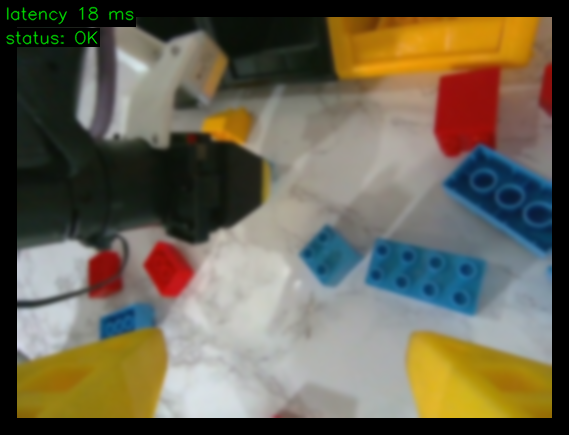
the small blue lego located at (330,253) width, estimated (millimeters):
35
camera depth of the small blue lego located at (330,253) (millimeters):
229
